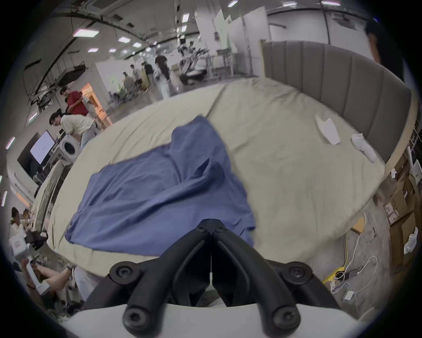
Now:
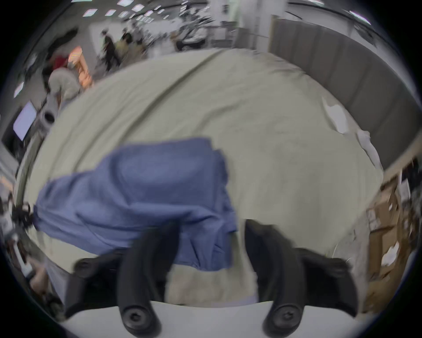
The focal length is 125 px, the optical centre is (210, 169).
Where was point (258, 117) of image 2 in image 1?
[263, 150]
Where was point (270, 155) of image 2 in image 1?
[273, 177]
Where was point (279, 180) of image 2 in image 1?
[281, 192]
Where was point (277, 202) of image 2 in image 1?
[280, 206]
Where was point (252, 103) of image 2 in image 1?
[258, 138]
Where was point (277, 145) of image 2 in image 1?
[278, 168]
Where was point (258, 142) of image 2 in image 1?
[265, 169]
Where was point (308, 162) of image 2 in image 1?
[302, 176]
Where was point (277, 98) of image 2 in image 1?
[277, 129]
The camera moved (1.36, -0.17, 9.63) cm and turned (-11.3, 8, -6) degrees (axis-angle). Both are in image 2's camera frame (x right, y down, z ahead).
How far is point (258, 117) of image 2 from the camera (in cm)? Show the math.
In image 1: (263, 150)
Lens distortion: too large to triangulate
Depth by eye ≈ 20.5 cm
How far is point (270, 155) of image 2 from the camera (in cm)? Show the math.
In image 1: (273, 177)
Lens distortion: too large to triangulate
Depth by eye ≈ 16.5 cm
